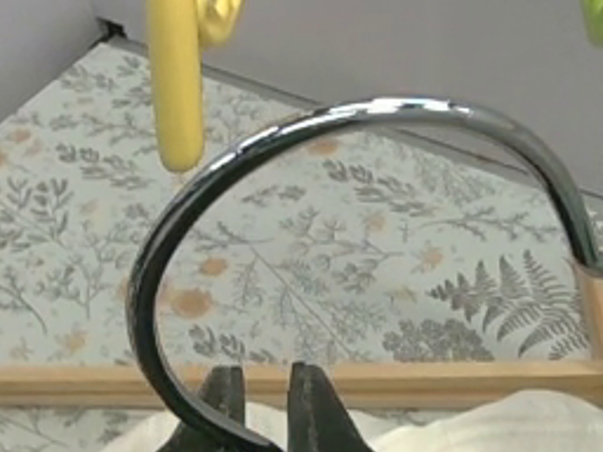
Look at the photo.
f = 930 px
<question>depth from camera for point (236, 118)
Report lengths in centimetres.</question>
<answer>83.9 cm, roughly.</answer>
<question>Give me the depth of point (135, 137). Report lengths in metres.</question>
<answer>Maybe 0.826 m.</answer>
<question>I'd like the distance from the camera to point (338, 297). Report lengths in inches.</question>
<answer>Somewhere near 26.8 in.</answer>
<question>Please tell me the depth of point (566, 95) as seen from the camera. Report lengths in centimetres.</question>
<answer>About 73.1 cm.</answer>
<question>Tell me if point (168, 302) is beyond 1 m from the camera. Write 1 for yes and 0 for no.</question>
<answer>0</answer>
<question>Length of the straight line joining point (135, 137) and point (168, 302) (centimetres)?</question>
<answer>Looks like 20.1 cm.</answer>
